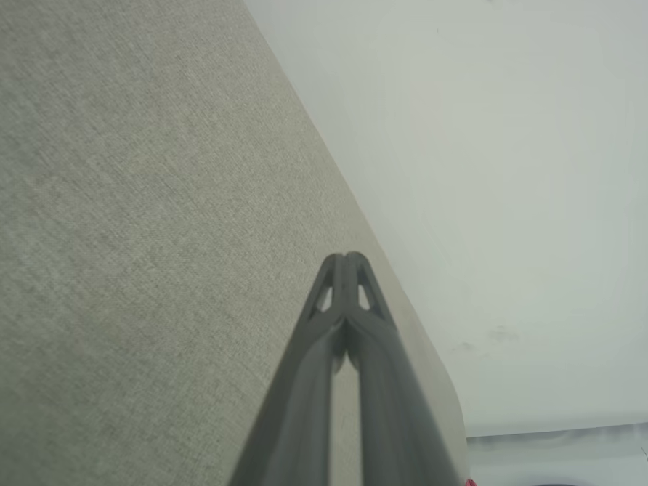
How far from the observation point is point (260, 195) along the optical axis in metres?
0.27

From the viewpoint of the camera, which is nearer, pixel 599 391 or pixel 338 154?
pixel 338 154

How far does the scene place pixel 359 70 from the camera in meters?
0.56

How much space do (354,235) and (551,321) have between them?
0.67 metres

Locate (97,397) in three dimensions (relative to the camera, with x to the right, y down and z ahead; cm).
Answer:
(-8.9, 6.1, 14.9)

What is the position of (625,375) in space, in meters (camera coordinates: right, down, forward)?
(0.822, 0.366, 0.875)

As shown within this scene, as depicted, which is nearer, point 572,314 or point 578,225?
point 578,225

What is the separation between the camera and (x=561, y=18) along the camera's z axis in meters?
0.46

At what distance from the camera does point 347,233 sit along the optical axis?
396 millimetres

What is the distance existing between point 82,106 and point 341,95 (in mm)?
479

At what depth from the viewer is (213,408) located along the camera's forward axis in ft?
0.62

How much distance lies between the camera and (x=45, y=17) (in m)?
0.17

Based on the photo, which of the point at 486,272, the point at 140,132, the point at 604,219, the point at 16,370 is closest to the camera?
the point at 16,370

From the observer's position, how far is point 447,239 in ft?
2.36

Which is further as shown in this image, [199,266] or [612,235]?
[612,235]

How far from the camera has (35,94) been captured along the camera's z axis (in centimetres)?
15.7

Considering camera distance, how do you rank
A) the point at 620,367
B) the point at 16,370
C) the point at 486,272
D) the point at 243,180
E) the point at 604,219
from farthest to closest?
the point at 620,367 > the point at 486,272 > the point at 604,219 > the point at 243,180 > the point at 16,370

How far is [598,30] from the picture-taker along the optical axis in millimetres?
460

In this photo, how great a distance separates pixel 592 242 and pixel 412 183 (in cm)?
39.2

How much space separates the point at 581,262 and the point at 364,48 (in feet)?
2.01

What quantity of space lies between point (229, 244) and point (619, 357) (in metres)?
1.07

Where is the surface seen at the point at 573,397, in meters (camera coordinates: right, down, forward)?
(0.725, 0.451, 0.958)

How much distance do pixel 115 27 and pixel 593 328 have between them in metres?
1.03
